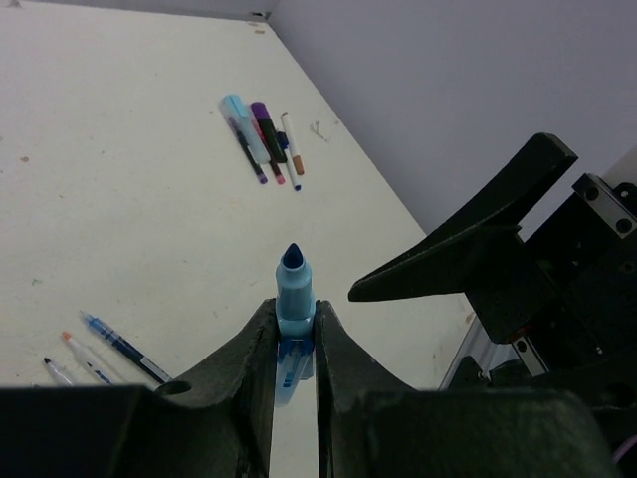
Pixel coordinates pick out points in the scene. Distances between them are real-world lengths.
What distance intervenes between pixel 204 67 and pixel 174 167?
0.21 meters

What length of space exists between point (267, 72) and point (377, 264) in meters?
0.39

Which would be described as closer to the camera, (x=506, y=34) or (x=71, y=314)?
(x=71, y=314)

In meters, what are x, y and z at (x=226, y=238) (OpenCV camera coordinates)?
(-0.116, -0.004, 0.458)

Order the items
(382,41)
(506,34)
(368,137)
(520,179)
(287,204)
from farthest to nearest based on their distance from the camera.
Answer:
(368,137), (382,41), (506,34), (287,204), (520,179)

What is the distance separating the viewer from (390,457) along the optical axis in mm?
31

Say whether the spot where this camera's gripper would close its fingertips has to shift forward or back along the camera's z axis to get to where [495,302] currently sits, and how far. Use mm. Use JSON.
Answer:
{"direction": "forward", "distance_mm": 60}

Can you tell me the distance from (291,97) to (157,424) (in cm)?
70.9

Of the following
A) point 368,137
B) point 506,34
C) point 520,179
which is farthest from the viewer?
point 368,137

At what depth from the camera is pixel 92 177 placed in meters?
0.39

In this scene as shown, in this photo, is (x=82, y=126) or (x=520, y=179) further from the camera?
(x=82, y=126)

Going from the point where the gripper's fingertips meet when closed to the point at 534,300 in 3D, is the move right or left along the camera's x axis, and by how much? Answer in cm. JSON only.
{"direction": "right", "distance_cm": 11.0}

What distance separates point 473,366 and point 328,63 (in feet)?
2.07

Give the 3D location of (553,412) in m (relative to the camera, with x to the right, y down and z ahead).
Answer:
(0.020, 0.015, 0.033)

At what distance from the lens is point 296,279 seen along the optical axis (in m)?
0.11

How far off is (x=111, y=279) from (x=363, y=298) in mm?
267

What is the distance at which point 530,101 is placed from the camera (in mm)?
621

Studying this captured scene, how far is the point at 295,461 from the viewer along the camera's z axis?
379 mm

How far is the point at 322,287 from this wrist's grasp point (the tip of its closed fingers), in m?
0.37

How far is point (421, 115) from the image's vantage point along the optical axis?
72.3 cm

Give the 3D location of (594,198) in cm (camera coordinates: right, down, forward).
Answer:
(12.0, -1.9, 17.1)

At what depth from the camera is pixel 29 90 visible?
0.40 m

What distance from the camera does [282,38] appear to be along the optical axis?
32.59 inches

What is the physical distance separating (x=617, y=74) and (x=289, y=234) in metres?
0.52

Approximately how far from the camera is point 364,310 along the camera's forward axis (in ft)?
1.78

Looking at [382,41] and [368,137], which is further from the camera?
[368,137]

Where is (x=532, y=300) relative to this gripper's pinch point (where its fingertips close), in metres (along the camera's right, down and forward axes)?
(0.110, 0.004, 0.040)
